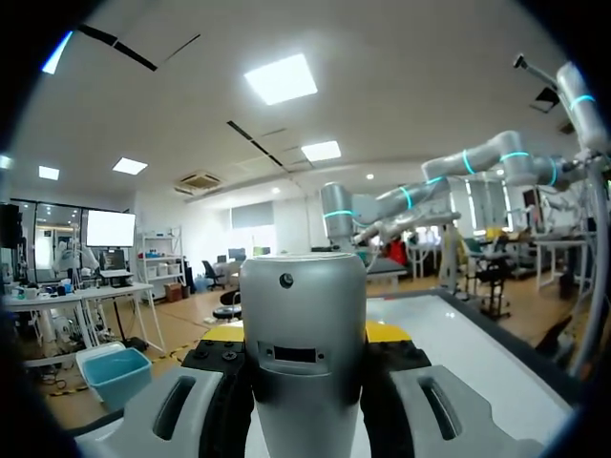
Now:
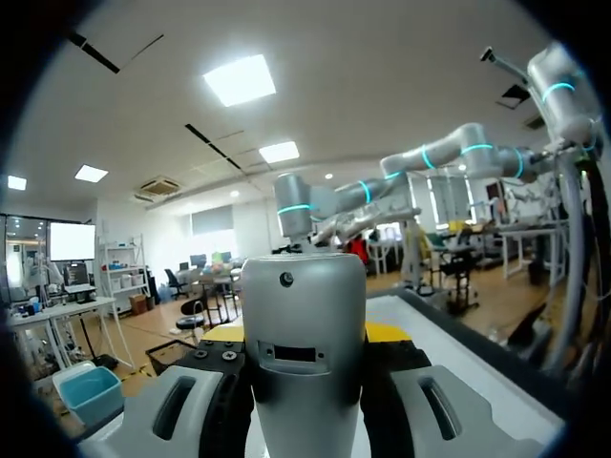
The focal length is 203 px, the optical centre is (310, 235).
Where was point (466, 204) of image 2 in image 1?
[503, 211]
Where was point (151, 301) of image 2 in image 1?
[186, 290]
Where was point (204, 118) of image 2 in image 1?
[247, 116]
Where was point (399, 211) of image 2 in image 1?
[439, 214]
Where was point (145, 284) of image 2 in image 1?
[181, 274]
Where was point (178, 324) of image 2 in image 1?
[214, 313]
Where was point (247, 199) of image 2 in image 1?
[288, 196]
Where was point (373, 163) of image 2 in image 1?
[415, 165]
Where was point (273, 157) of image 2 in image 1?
[315, 156]
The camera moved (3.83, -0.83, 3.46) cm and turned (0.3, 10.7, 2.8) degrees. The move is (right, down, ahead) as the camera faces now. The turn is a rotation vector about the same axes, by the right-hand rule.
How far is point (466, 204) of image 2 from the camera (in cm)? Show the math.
In image 1: (503, 211)
Lens distortion: too large to triangulate
Estimated depth ≈ 387.8 cm
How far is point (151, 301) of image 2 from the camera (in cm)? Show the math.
In image 1: (186, 290)
Lens distortion: too large to triangulate
Estimated depth ≈ 330.5 cm
